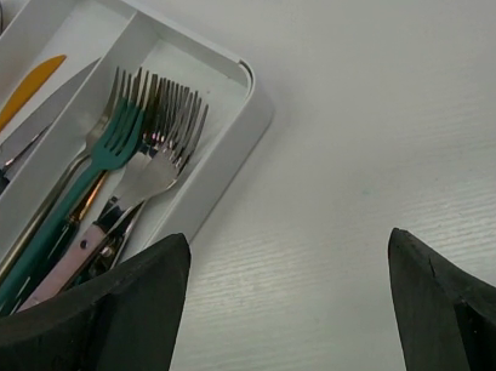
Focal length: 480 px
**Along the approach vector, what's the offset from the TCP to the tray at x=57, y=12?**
around 23.5cm

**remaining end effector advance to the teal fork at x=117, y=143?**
around 13.7cm

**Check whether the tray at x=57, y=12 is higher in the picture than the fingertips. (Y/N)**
Y

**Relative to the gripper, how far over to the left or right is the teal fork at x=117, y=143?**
left: 11.5cm

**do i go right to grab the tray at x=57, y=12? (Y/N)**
N

